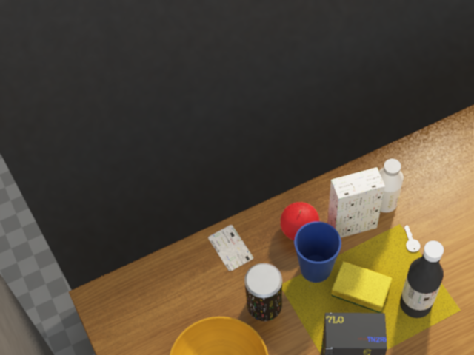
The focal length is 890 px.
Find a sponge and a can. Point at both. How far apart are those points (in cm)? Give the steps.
Sponge: at (361, 287), depth ≈ 164.7 cm
Can: at (264, 291), depth ≈ 155.4 cm
Offset in the image plane ≈ 18.3 cm
Depth offset = 164.7 - 155.4 = 9.3 cm
Total distance = √(offset in the image plane² + depth offset²) = √(18.3² + 9.3²) = 20.5 cm
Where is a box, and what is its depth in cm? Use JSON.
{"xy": [355, 202], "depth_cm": 162.1}
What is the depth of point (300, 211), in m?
1.677
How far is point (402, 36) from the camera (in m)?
2.078
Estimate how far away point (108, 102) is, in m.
1.763
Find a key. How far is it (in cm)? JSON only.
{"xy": [412, 242], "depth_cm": 171.8}
